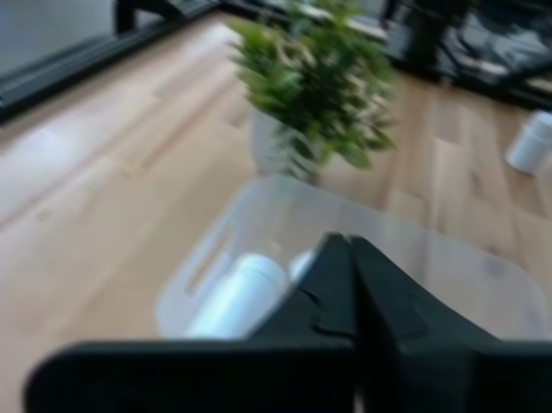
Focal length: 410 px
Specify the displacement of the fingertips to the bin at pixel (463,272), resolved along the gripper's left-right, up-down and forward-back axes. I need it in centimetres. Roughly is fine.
12 cm right / 14 cm down / 21 cm forward
